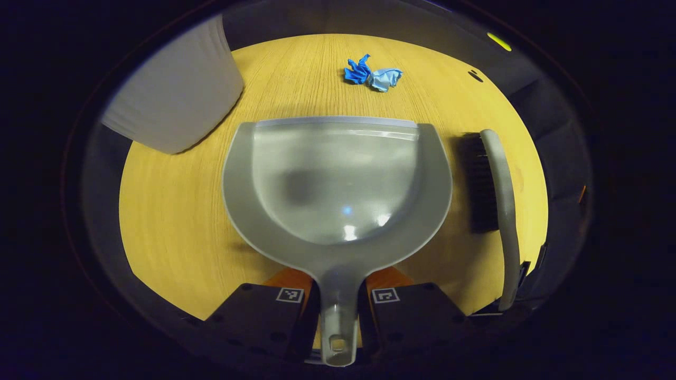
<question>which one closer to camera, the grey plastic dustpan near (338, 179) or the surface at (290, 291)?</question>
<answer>The surface at (290, 291).</answer>
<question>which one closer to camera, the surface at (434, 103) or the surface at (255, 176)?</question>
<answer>The surface at (255, 176).</answer>
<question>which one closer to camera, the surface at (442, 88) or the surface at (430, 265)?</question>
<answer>The surface at (430, 265).</answer>
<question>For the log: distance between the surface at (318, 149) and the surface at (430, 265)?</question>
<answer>About 17.8cm.</answer>
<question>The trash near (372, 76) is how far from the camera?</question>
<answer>About 15.8cm.</answer>
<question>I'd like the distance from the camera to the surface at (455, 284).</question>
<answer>About 13.7cm.</answer>
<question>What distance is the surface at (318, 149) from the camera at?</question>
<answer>About 15.6cm.</answer>
